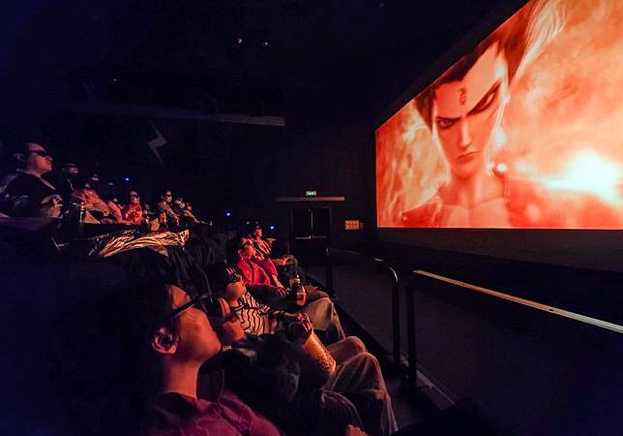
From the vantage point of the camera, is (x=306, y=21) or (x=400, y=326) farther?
(x=306, y=21)

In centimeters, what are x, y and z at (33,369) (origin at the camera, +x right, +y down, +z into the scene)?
(-61, 33, 57)

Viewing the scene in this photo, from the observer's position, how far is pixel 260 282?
7.70 ft

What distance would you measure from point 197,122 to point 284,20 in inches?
91.0

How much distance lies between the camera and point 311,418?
33.2 inches

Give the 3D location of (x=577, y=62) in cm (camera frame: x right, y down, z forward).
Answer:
(204, -119, 201)

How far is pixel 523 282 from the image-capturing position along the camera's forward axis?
2615mm

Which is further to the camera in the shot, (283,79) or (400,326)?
(283,79)

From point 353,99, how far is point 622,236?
14.6 ft

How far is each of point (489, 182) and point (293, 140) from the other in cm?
422

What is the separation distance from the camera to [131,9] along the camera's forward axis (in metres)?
2.86

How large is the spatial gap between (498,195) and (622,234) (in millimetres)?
956

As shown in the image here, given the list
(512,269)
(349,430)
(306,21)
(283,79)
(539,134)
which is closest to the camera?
(349,430)

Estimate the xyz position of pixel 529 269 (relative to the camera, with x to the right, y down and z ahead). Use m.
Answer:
(2.13, 0.51, 2.56)

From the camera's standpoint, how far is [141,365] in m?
0.63

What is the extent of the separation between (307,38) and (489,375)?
13.5 ft

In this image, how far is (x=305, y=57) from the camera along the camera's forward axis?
395 centimetres

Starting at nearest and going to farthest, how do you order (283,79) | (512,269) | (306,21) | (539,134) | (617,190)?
(617,190)
(539,134)
(512,269)
(306,21)
(283,79)

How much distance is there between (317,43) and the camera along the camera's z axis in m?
3.67

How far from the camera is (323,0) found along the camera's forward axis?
2.97 m

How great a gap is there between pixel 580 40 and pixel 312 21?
265 cm

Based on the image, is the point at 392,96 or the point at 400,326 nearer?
the point at 400,326

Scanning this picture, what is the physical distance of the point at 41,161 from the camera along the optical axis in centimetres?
171
